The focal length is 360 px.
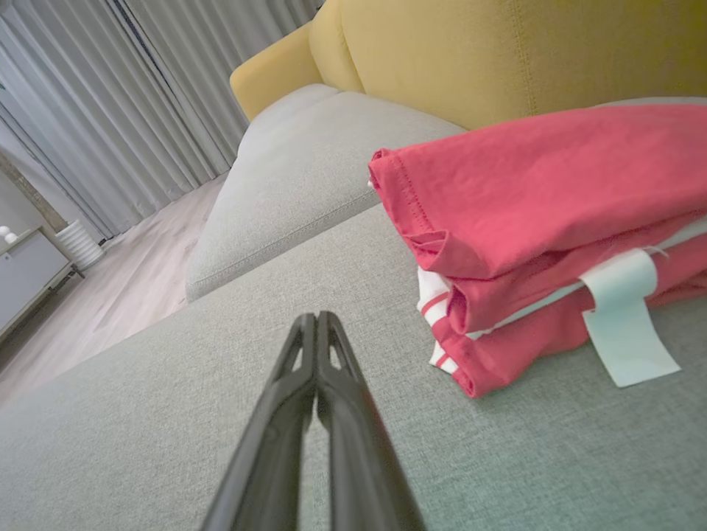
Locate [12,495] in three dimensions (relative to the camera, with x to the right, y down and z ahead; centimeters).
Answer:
(-26.8, 18.0, 23.6)

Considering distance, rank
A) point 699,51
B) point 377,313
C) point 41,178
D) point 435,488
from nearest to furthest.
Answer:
1. point 435,488
2. point 377,313
3. point 699,51
4. point 41,178

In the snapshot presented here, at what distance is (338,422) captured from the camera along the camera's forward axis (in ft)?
0.220

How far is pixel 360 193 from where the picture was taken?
0.566 metres

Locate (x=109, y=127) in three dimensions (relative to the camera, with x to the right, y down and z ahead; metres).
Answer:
(-2.232, -1.276, 3.167)

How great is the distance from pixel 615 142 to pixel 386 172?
0.112 metres

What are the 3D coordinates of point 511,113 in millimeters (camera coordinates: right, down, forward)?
(219, -212, 547)

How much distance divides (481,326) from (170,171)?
387.5cm

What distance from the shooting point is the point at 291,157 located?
0.790 m

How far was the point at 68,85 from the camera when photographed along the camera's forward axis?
295.7 centimetres

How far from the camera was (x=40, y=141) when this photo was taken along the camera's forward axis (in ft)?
10.075

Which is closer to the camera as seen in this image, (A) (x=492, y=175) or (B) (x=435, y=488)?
(B) (x=435, y=488)

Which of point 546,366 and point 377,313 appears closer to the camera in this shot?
point 546,366

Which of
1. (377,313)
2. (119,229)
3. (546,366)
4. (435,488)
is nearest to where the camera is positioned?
(435,488)

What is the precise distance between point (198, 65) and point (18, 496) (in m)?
3.636

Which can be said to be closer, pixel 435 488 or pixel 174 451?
pixel 435 488

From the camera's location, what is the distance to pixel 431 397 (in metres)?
0.177

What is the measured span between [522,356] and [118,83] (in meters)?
3.938

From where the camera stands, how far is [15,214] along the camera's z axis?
2628 mm

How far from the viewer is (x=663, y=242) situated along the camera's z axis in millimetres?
157

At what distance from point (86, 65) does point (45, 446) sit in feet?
12.542

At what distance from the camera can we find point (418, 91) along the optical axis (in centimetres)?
82.5

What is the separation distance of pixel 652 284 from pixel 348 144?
0.607 metres
